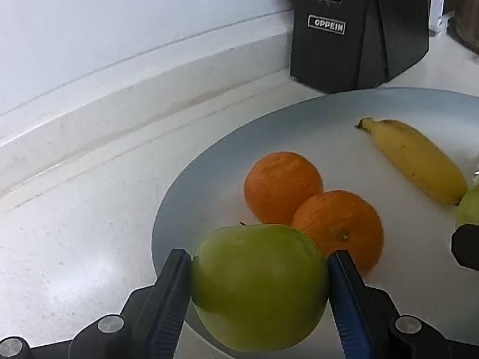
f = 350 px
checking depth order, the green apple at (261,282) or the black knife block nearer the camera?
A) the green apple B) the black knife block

A) the green apple

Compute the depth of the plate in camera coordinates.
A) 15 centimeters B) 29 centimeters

A) 15 centimeters

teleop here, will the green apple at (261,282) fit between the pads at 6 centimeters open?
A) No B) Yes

B) Yes

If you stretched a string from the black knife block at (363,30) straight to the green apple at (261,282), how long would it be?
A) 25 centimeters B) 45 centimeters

A) 25 centimeters

